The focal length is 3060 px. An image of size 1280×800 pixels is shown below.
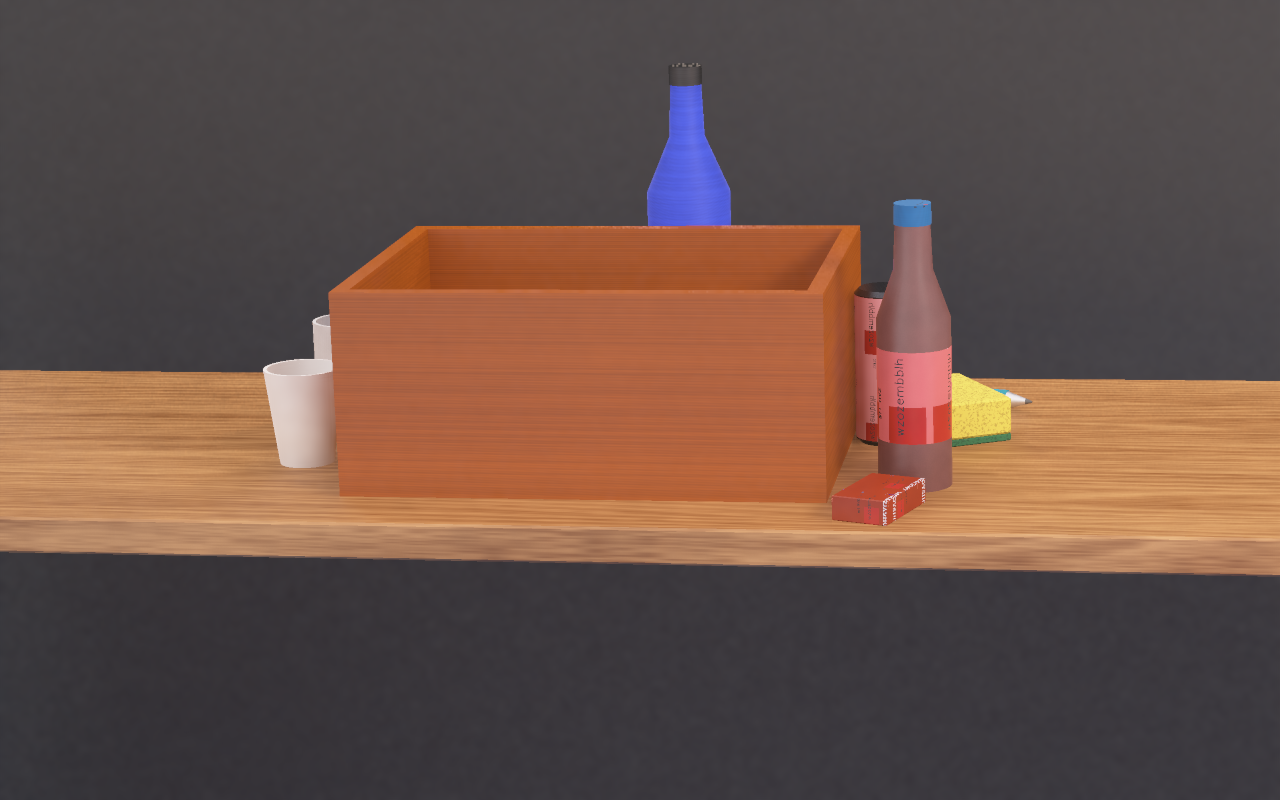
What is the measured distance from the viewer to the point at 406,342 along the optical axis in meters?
2.467

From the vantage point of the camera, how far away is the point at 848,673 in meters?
3.197

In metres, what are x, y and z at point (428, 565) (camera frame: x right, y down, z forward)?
(-0.224, 0.176, 3.250)

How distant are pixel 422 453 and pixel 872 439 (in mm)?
394

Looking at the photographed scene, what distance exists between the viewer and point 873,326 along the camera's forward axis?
8.479 feet

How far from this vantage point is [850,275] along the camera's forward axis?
8.560 ft

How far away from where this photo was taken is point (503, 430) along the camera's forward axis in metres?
2.471

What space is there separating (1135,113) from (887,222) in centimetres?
26.8

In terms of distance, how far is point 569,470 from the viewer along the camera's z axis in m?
2.469

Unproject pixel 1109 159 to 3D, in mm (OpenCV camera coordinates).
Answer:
(464, -237, 3026)

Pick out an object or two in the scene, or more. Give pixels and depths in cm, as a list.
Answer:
- box [878, 499]: 236.9 cm
- bottle [914, 358]: 243.5 cm

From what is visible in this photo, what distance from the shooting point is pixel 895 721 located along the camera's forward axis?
320.0 centimetres

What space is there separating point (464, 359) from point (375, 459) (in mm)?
115

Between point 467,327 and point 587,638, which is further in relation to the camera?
point 587,638

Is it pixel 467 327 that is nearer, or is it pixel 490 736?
pixel 467 327

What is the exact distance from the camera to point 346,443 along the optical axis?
2.496 metres

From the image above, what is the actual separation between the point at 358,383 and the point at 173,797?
103.1cm

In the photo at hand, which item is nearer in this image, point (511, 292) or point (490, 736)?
point (511, 292)
